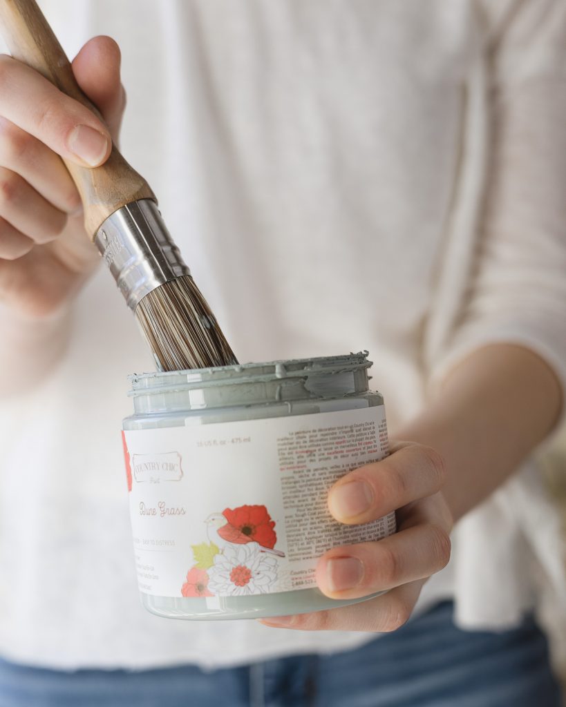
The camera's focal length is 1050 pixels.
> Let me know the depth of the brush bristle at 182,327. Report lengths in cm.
37.7 cm.
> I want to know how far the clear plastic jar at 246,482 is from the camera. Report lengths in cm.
35.3 cm.
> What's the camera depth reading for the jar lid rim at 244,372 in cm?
35.5 cm.
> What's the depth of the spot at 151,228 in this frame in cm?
37.7 cm.
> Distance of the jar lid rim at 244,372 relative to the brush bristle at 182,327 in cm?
3.6 cm.
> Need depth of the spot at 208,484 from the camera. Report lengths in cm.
35.5 cm.
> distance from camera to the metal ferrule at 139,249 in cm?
37.4 cm.
